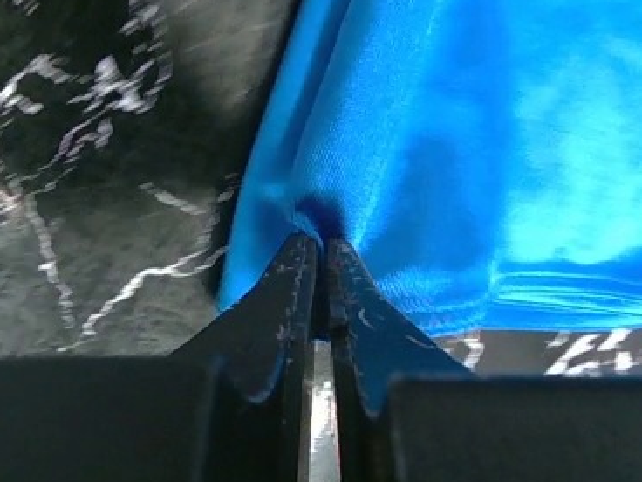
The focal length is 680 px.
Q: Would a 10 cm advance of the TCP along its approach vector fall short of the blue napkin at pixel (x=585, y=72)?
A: no
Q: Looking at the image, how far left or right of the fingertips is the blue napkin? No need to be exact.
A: right by 7 cm
